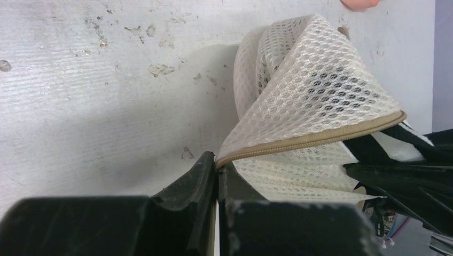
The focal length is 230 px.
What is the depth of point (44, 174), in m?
0.161
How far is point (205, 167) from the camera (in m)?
0.111
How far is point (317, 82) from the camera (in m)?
0.121
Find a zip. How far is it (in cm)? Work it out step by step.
Pixel: (350, 132)
Opposite edges: (216, 162), (405, 117)
Span in pixels = sqrt((405 - 216)**2 + (162 - 117)**2) = 194 px
Real span ~ 10.1 cm
Distance = focal length * real span / span in pixels = 230 * 10.1 / 194 = 12.0 cm
